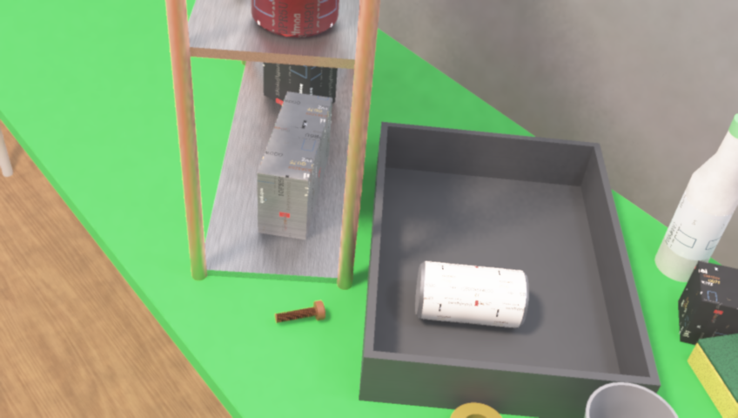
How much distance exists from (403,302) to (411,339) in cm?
5.5

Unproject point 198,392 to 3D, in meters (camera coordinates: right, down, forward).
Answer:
(-0.395, 0.425, 1.889)

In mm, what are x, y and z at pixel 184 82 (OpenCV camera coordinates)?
(-178, -122, 783)

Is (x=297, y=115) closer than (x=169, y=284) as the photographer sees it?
No

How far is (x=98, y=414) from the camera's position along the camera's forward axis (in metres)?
1.826

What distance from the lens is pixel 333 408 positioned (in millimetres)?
855

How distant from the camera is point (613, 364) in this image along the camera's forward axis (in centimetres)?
92.5

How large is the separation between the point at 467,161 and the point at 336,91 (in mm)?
259

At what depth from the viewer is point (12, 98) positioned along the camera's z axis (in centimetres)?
120.5

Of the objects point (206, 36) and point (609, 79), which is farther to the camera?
point (609, 79)

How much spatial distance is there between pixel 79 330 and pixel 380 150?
1235mm

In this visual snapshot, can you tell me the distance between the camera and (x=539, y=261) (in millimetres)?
1038

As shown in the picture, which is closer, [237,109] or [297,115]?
[297,115]

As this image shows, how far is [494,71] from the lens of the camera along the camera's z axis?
1586 millimetres

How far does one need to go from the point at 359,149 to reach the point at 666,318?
17.48 inches

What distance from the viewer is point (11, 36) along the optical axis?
1.329m

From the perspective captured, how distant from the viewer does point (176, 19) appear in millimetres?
737
